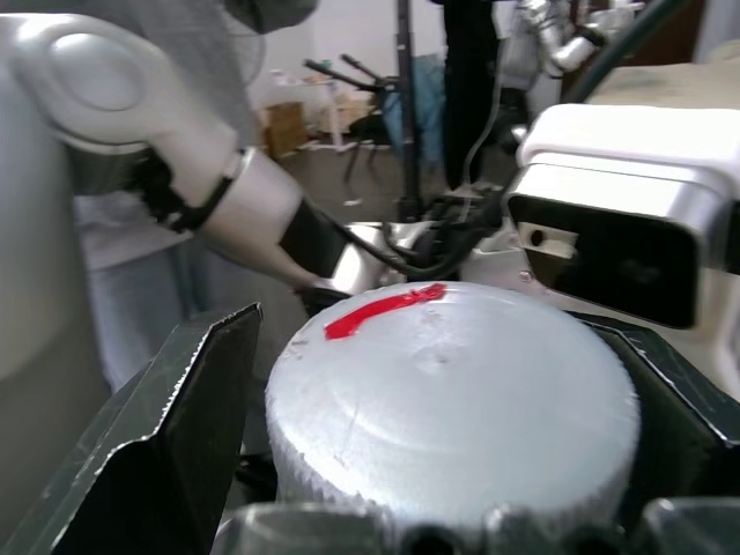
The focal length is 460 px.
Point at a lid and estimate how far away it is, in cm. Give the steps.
Pixel: (463, 406)
Endpoints: (265, 391), (640, 416)
Span in the image = √((640 − 265)² + (416 − 391)²) = 376 px
Physical span ≈ 5.5 cm
Distance from the camera = focal length × physical span ÷ span in the image = 460 × 5.5 ÷ 376 = 6.7 cm
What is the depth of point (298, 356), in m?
0.076
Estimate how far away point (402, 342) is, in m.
0.076
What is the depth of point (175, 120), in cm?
23.3
